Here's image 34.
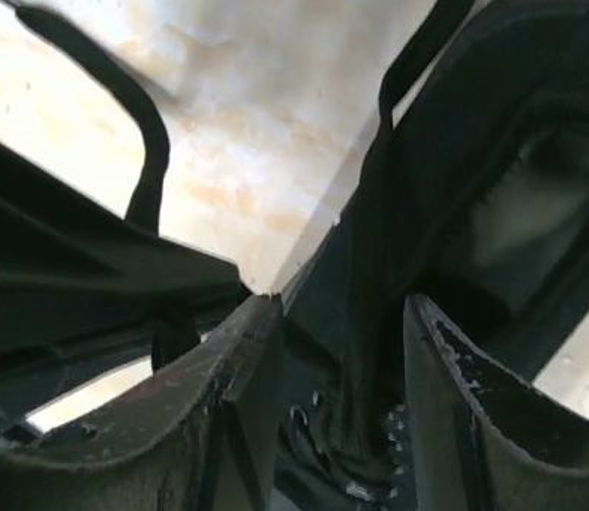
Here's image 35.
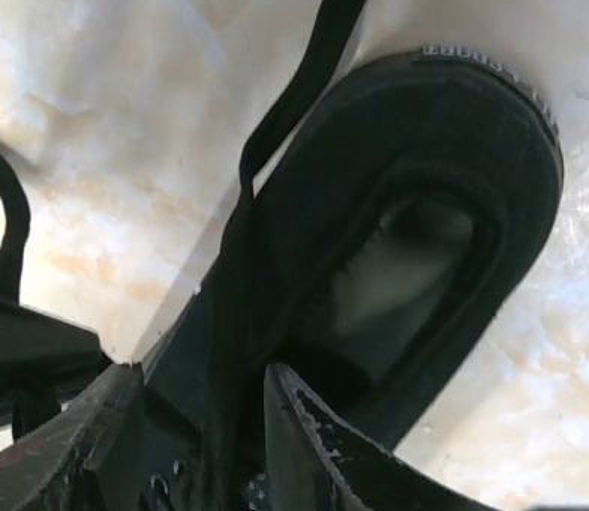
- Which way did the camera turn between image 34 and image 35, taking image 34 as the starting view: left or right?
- Right.
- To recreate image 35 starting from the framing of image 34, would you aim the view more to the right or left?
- Right.
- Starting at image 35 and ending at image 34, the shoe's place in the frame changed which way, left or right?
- Right.
